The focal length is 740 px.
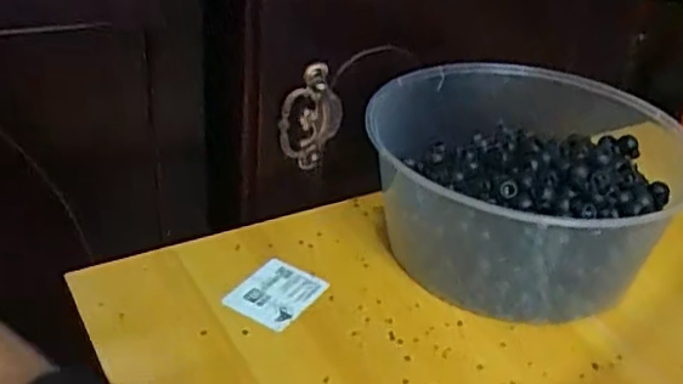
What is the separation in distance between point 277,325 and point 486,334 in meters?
0.136

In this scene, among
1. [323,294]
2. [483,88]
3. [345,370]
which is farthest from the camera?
[483,88]

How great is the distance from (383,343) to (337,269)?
83 millimetres

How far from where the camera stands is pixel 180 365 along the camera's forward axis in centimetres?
45.1

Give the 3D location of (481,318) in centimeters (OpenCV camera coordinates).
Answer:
(9.3, 8.4, 49.2)

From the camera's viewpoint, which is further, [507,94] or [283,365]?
[507,94]

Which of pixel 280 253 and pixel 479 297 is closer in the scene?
pixel 479 297

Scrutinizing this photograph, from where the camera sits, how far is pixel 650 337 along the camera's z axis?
0.490 m

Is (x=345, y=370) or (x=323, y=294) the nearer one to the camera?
(x=345, y=370)

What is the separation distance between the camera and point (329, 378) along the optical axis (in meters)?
0.442

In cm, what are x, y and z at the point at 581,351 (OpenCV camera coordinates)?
(15.3, 10.2, 47.2)

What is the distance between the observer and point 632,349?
47.8cm

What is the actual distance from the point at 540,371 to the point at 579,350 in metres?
0.034

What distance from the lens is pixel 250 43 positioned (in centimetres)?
64.4

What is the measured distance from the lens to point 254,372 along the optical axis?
44.8 centimetres

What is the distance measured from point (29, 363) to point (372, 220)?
346 millimetres

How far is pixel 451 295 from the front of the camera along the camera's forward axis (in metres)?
0.498

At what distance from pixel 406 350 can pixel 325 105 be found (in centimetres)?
21.5

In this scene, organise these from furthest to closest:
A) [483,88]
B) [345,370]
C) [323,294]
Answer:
[483,88] → [323,294] → [345,370]

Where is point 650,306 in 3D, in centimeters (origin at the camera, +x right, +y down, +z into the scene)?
(21.7, 8.0, 51.7)

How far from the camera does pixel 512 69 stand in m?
0.581

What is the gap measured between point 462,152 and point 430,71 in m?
0.071

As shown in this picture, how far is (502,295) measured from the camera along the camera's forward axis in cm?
48.4
